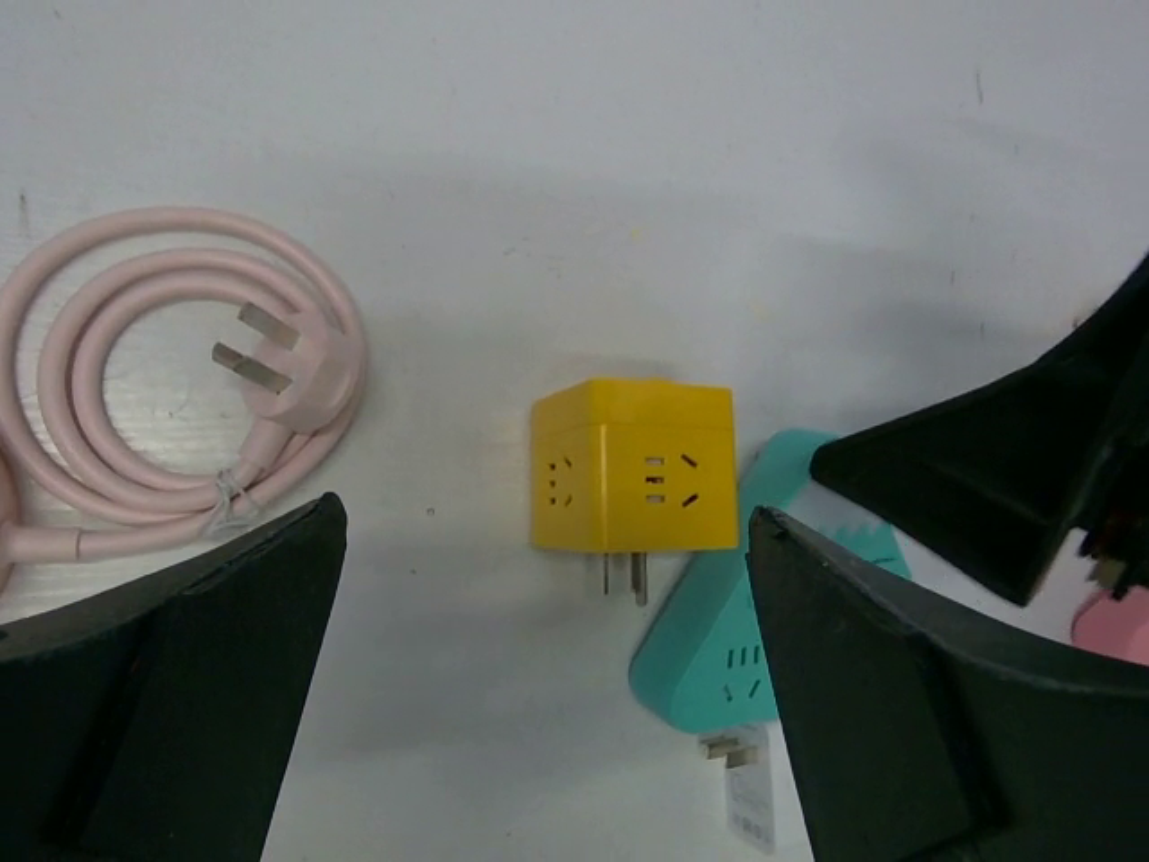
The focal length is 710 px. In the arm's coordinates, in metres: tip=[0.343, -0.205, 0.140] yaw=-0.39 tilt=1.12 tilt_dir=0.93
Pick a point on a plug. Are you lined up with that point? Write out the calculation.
Plug: pixel (300, 376)
Going straight down, the gripper lands at: (406, 535)
Offset right in the picture: about -0.044 m
Offset up in the picture: about 0.046 m
Picture right, in the arm's axes = (cos(yaw), sin(yaw)) = (cos(-0.39), sin(-0.39)) = (0.925, -0.380)
Picture up, in the arm's axes = (-sin(yaw), cos(yaw)) = (0.380, 0.925)
Move = offset right * picture right + offset up * picture up = -0.044 * (0.925, -0.380) + 0.046 * (0.380, 0.925) = (-0.023, 0.059) m
Target = tip + move = (0.343, -0.205) + (-0.023, 0.059) = (0.320, -0.146) m
Distance to move = sqrt((-0.023)^2 + 0.059^2) = 0.063 m
Lined up (within 0.02 m)? 0.063 >= 0.02, so no
